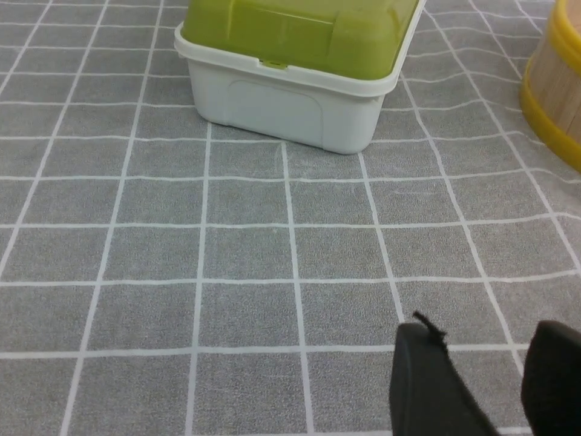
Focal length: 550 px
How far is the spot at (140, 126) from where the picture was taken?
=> 13.6 inches
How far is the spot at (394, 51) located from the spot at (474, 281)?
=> 5.1 inches
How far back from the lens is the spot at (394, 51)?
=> 11.7 inches
